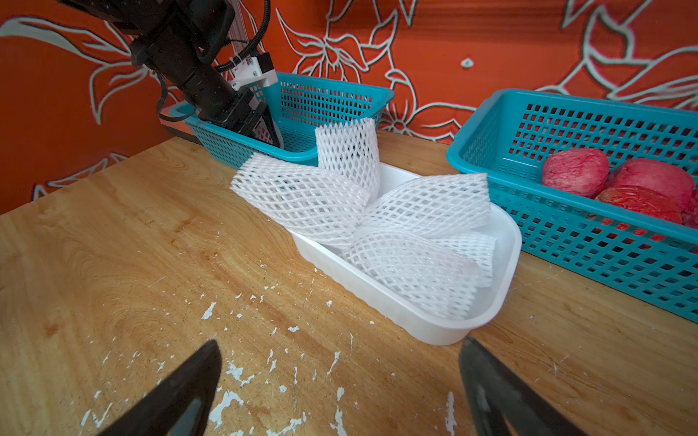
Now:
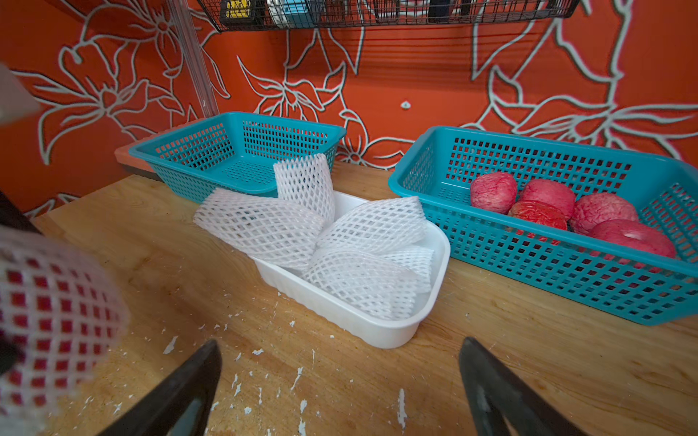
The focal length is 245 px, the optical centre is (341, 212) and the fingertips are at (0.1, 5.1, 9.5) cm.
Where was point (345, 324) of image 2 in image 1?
[388, 312]
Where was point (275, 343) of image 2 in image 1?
[311, 322]
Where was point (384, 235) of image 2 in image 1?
[440, 217]
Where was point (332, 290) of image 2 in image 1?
[377, 275]
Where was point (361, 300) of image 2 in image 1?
[411, 291]
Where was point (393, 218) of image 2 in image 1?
[453, 198]
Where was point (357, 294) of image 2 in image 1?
[406, 283]
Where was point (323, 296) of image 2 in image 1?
[364, 279]
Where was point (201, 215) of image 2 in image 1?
[238, 182]
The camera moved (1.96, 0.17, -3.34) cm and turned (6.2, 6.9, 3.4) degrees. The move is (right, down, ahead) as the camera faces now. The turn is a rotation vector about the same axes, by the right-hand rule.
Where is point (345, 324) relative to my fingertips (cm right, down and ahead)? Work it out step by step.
Match in image 1: (388, 312)
Lens distortion: small
Corrected for the turn = (388, 312) rotated by (-6.2, -6.9, -3.4) degrees = (366, 340)
Disparity in x = 366 - 345 = 21 px
Pixels from centre = 366 - 341 = 25 px
Depth = (focal length × move right - pixels from centre × move ahead) / disparity = (245 × 1.96 - 25 × (-3.34)) / 21 = (480.2 - (-83.5)) / 21 = 563.7 / 21 = 26.8 cm
Right of the camera ≈ 0.5 cm
Down from the camera ≈ 11.5 cm
From the fingertips = (right, down, depth) - fingertips = (0.5, 11.5, 26.8) - (0.1, 5.1, 9.5) = (0.4, 6.4, 17.3) cm
Between the fingers? no
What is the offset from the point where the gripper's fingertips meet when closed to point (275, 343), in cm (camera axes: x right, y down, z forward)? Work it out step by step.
Match in image 1: (311, 322)
Lens distortion: small, but non-square pixels can throw off triangulation
Depth ≈ 27.6 cm
Right of the camera ≈ -7.5 cm
Down from the camera ≈ 13.8 cm
From the fingertips = (right, down, depth) - fingertips = (-7.5, 13.8, 27.6) - (0.1, 5.1, 9.5) = (-7.6, 8.7, 18.1) cm
Between the fingers? no
